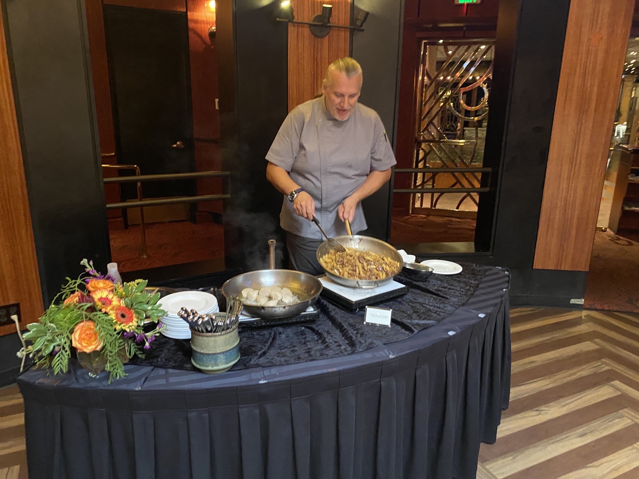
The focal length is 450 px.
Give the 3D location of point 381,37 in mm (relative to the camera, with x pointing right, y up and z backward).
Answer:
(432, 1412, -3133)

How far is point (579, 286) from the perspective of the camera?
362cm

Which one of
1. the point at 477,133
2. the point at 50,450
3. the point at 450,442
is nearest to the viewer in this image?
the point at 50,450

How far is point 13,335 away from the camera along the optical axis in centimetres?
247

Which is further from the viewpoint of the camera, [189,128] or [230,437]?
[189,128]

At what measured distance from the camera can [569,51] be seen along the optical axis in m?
3.23

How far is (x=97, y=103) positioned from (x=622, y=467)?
212 inches

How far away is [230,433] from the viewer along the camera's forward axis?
1.18 meters

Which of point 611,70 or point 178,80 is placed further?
point 178,80

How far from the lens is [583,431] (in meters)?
2.18

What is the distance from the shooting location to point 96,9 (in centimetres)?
470

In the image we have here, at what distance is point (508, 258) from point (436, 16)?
11.2ft

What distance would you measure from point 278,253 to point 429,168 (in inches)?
58.3

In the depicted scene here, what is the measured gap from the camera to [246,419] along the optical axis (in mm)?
1166

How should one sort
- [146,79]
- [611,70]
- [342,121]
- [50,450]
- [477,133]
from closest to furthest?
[50,450] < [342,121] < [611,70] < [146,79] < [477,133]

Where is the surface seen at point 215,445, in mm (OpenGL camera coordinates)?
(-272, -542, -1177)

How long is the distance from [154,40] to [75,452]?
193 inches

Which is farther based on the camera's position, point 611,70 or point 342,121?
point 611,70

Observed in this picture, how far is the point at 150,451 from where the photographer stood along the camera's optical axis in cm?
115

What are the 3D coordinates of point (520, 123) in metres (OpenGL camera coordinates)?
(1.51, 0.88, -3.37)

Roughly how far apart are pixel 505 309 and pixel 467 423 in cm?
53

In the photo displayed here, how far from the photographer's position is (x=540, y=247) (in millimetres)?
3576

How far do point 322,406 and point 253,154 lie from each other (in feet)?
7.14
